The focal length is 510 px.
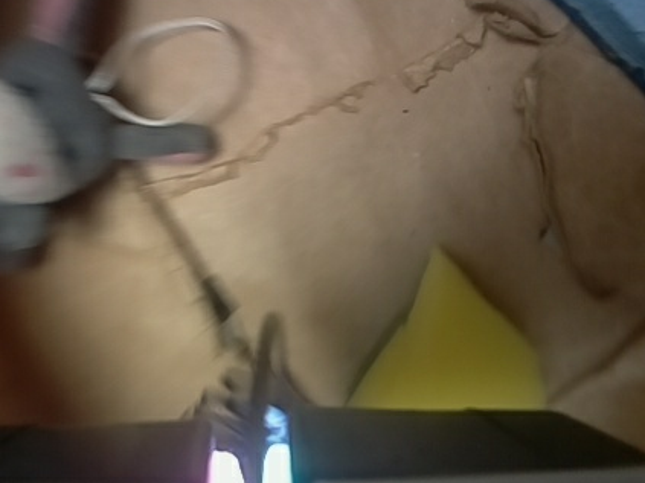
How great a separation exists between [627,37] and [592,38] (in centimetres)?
1.2

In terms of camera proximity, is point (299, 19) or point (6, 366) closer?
point (299, 19)

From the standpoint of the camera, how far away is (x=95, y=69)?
0.130m

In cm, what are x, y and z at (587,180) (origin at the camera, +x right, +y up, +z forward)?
(7.0, 1.6, 14.3)

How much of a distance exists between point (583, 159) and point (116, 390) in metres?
0.158

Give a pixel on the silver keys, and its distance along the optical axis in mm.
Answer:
[253, 375], 159 mm

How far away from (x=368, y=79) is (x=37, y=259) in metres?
0.117

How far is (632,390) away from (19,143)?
0.585ft

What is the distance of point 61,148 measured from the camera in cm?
11.7

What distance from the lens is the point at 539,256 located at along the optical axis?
5.83 inches

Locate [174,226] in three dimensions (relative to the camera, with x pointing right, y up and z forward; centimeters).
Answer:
(-4.4, 0.5, 15.0)

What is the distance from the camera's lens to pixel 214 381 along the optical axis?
16.0cm

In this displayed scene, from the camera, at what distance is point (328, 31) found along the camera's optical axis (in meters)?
0.138

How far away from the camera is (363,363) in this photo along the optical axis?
0.157m

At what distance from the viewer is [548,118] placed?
0.460ft

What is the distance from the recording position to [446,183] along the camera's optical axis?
145mm
